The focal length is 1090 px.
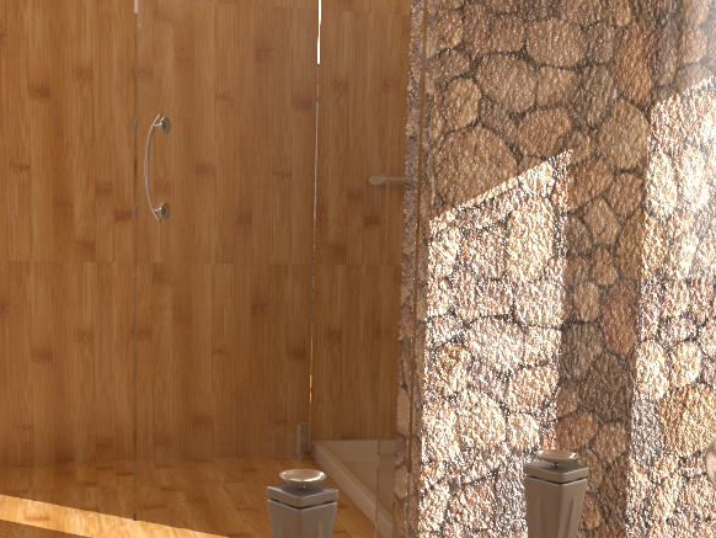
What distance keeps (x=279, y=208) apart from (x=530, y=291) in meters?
1.12

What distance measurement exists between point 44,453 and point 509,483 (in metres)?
1.67

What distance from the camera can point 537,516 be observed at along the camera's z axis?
1.75 meters

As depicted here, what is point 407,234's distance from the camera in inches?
99.3

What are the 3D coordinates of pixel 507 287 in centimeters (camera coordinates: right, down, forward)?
(34, 4, 253)

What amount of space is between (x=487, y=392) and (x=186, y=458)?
3.12ft

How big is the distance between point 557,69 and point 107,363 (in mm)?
1793

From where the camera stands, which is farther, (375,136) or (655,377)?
(375,136)

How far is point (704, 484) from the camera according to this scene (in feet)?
8.86

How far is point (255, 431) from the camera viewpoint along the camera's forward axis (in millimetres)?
3359

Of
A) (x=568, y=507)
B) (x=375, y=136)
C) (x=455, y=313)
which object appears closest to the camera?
(x=568, y=507)

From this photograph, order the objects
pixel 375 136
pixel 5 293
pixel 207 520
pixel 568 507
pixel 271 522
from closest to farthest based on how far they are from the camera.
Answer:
1. pixel 271 522
2. pixel 568 507
3. pixel 207 520
4. pixel 5 293
5. pixel 375 136

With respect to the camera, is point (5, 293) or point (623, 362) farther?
point (5, 293)

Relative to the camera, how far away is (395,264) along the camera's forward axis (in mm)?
2611

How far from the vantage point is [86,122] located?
3.47m

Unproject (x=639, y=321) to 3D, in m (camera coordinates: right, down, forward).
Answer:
(0.67, 0.13, 2.62)

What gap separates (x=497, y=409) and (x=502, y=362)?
0.36 ft

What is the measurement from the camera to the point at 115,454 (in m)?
3.56

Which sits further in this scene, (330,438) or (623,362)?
(330,438)

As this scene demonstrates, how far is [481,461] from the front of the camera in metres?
2.54

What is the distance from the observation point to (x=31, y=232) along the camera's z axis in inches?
136

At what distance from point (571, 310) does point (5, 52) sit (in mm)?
1947

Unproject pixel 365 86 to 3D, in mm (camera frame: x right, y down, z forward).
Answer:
(25, -605, 3695)
